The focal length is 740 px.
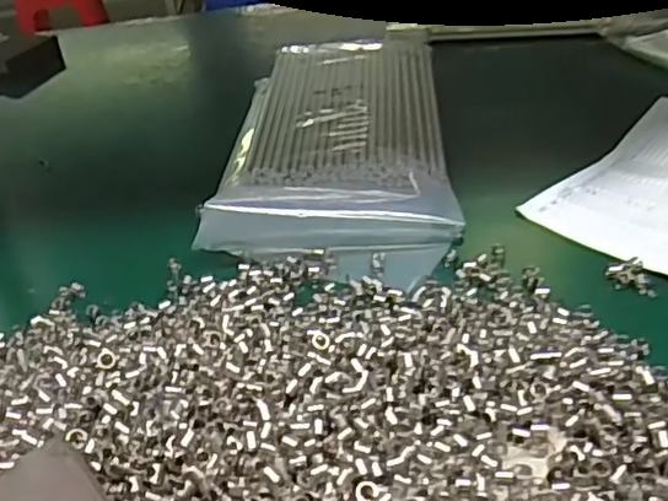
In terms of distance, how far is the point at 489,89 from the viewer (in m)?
0.82

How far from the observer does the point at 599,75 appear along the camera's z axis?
80.3cm

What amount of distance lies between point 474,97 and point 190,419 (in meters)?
0.56

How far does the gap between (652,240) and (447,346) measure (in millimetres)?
218

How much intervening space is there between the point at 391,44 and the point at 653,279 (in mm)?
452

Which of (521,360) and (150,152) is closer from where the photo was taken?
(521,360)

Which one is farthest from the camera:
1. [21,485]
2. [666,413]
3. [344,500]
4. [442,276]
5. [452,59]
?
[452,59]

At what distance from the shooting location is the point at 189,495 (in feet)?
1.18

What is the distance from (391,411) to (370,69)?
1.583 feet

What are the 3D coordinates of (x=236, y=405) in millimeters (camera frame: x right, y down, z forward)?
(-52, 83, 389)

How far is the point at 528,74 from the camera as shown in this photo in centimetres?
83.2

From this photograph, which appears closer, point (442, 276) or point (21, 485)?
point (21, 485)

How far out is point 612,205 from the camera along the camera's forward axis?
0.59 meters

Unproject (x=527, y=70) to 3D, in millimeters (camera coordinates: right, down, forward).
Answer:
(218, -203, 837)

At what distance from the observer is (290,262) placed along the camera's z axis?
564 mm

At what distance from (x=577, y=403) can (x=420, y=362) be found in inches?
3.42

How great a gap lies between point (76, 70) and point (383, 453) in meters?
0.81

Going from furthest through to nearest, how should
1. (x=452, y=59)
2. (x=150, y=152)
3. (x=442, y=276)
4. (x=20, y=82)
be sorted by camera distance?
1. (x=20, y=82)
2. (x=452, y=59)
3. (x=150, y=152)
4. (x=442, y=276)

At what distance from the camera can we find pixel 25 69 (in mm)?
1002

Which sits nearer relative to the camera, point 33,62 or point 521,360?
point 521,360

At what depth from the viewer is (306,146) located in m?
0.67

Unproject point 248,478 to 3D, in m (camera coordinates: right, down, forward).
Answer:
(-0.042, 0.112, 0.359)

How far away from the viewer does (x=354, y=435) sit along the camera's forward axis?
0.38m
